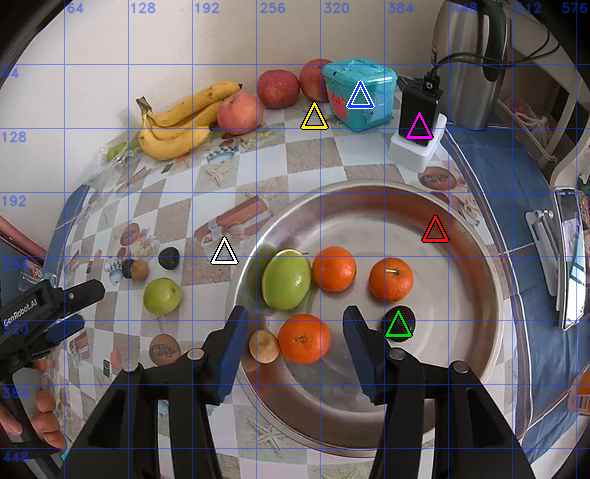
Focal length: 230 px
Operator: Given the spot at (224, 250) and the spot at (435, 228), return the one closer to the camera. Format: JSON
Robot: {"estimate": "spot at (435, 228)"}
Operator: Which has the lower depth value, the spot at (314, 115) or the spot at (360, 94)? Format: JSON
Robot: {"estimate": "spot at (360, 94)"}
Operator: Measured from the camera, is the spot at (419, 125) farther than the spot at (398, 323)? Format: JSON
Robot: {"estimate": true}
